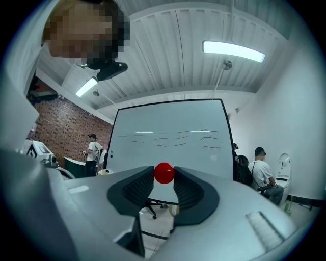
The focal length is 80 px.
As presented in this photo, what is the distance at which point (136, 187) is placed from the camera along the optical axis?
6.1 cm

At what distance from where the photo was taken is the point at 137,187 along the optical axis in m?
0.062
